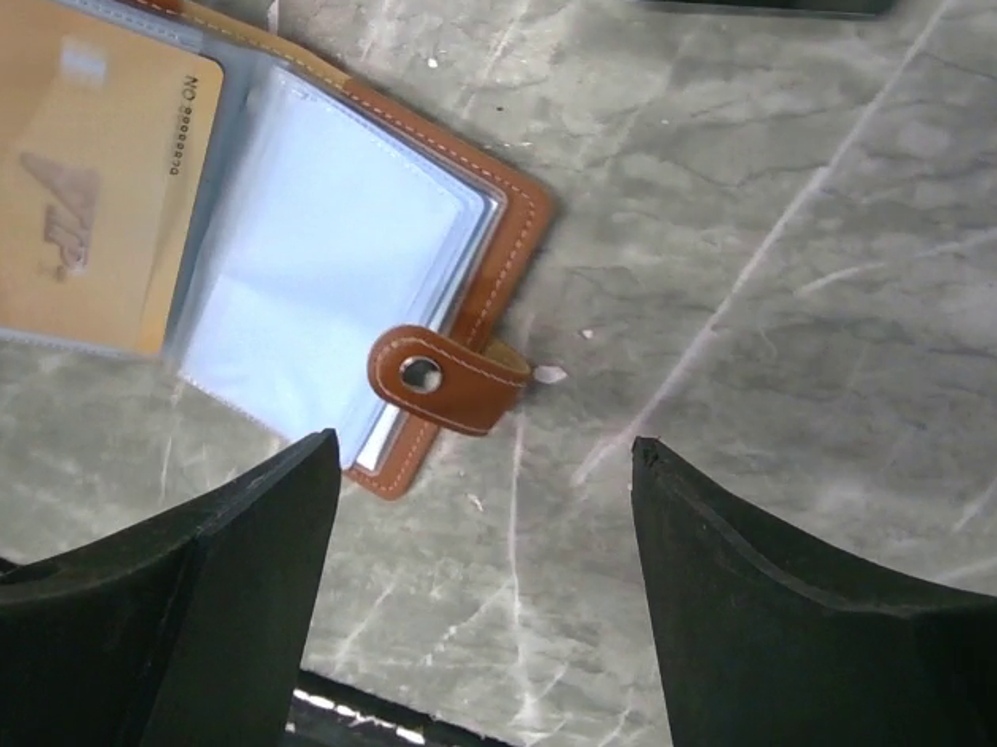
Since the orange-gold card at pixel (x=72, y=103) won't move, the metal snap stud must go to the left in the image to meet it.
Considering only the image's vertical axis, the way the metal snap stud lies from the orange-gold card is down.
